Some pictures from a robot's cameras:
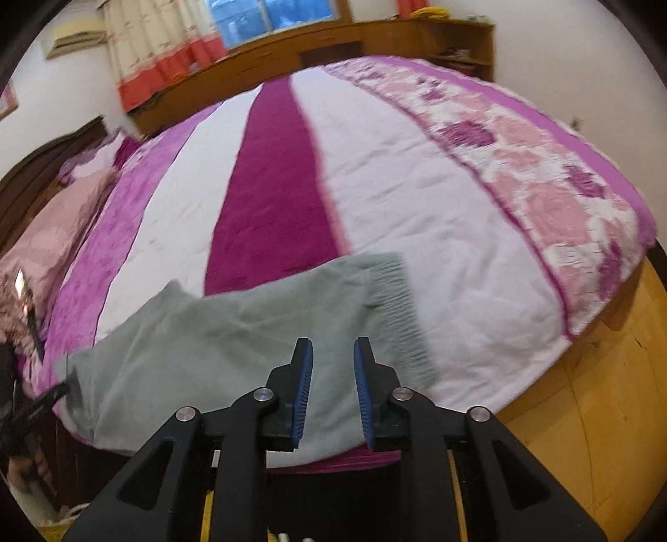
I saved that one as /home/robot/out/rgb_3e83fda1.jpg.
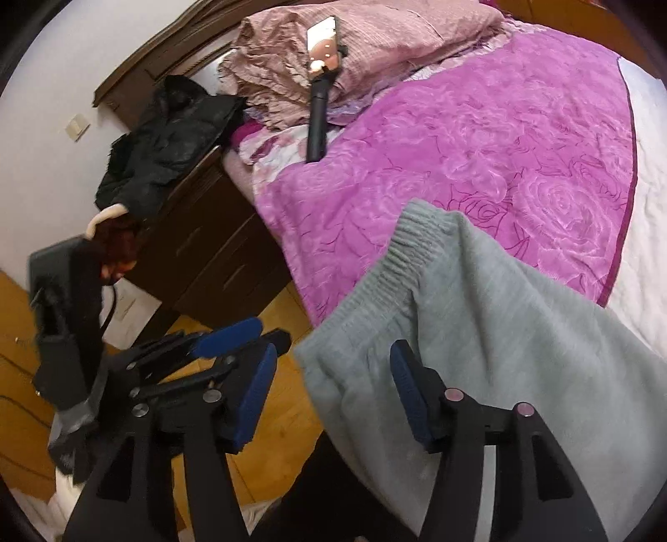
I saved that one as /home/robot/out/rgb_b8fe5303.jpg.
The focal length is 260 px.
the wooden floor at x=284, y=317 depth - 839 mm
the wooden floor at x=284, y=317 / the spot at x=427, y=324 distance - 750 mm
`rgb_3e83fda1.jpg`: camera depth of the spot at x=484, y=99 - 437 mm
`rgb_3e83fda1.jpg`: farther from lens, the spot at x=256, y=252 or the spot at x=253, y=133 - The spot at x=253, y=133
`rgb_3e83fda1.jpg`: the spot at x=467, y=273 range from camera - 228 mm
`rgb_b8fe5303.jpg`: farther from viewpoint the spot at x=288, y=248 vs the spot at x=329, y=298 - The spot at x=288, y=248
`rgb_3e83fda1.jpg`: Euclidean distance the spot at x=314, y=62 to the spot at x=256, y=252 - 2322 mm
